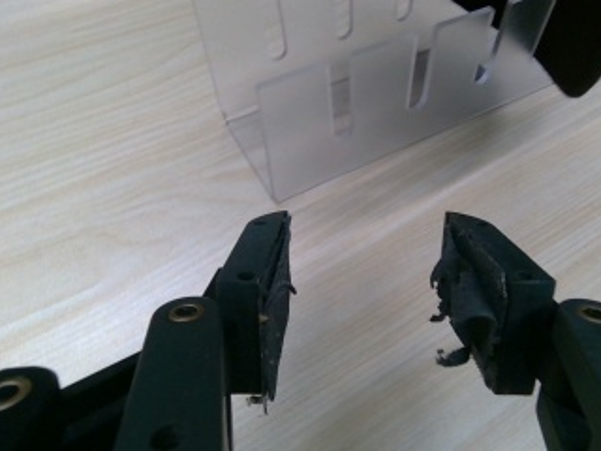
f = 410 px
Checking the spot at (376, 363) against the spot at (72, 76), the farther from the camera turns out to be the spot at (72, 76).
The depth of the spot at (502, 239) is 8.7 cm.
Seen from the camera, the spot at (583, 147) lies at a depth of 20.6 cm.
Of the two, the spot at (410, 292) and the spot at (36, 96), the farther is the spot at (36, 96).
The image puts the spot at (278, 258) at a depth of 9.3 cm.
